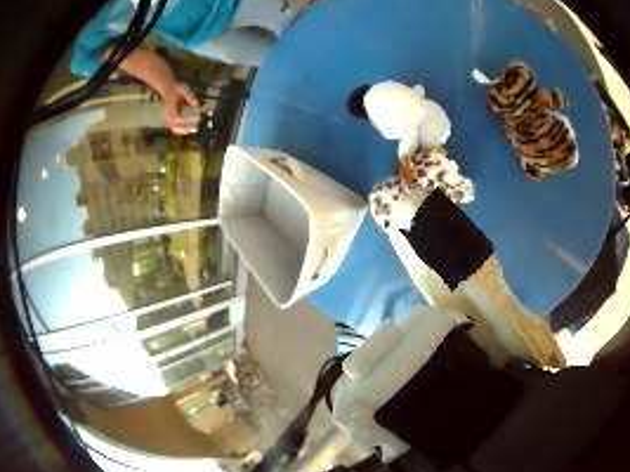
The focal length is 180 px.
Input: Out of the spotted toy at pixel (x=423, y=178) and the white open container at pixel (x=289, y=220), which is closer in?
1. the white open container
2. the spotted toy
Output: 2
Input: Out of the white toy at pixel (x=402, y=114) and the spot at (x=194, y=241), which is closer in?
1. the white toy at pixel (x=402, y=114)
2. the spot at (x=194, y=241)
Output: 1
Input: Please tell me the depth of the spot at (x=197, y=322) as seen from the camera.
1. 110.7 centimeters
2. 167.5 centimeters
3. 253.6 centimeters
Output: 3
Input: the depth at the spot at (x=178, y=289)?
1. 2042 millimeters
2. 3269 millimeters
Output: 1
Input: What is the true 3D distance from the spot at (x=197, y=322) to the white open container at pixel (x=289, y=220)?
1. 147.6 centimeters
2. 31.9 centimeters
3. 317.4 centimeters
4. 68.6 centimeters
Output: 3
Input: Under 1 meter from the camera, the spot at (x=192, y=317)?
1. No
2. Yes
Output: 1
